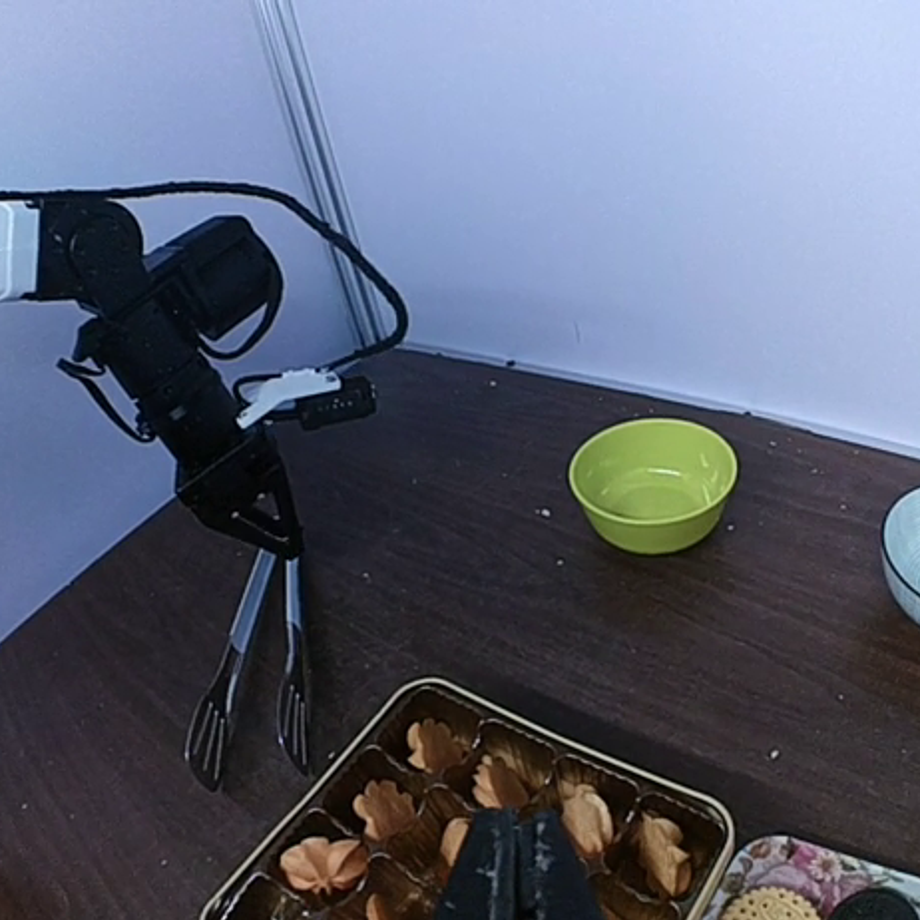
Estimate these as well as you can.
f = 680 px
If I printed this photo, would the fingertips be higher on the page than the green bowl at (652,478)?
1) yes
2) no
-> 2) no
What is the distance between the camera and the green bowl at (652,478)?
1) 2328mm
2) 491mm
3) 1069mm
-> 2) 491mm
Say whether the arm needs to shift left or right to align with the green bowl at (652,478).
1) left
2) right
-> 2) right
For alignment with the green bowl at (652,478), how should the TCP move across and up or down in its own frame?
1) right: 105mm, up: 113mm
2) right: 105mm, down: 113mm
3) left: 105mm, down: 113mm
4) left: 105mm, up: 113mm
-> 2) right: 105mm, down: 113mm
